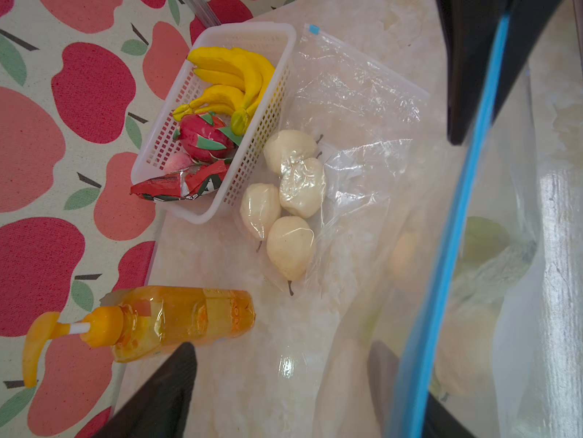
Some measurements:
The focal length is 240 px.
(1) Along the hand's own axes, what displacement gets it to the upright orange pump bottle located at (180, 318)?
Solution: 12.1cm to the left / 14.3cm down / 14.2cm forward
